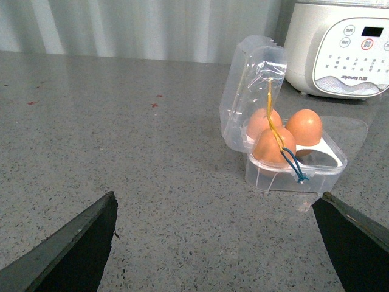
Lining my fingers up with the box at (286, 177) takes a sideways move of 8 centimeters to the right.
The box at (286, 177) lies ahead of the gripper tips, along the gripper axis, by 12 centimeters.
